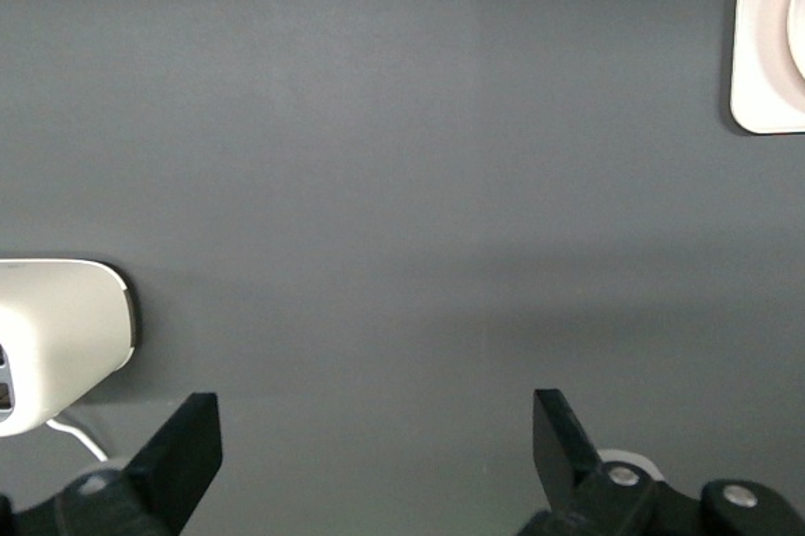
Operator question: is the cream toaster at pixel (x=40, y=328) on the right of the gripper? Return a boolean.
false

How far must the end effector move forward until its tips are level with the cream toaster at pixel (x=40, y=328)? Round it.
Approx. 30 cm.

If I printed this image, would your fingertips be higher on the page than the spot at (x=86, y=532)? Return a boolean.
True.

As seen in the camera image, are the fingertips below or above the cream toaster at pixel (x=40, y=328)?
Below.

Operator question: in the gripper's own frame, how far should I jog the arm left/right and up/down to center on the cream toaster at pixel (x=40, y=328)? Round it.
Left 32 cm / down 6 cm.

